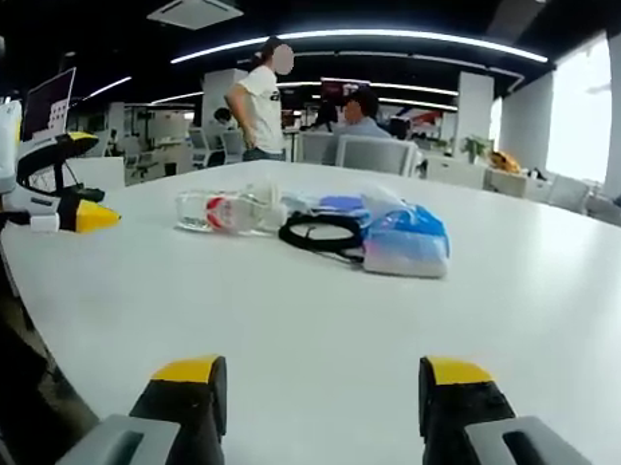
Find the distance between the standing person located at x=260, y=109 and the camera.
The camera is separated from the standing person located at x=260, y=109 by 166.0 centimeters.
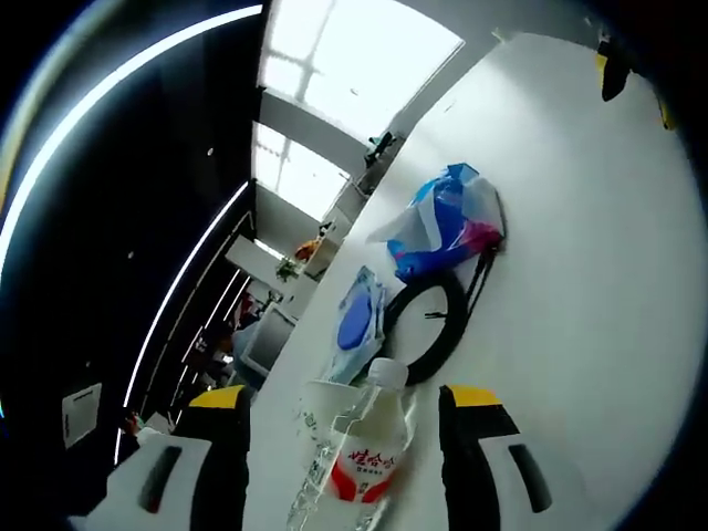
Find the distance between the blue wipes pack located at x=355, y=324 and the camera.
The camera is separated from the blue wipes pack located at x=355, y=324 by 34.5 centimeters.
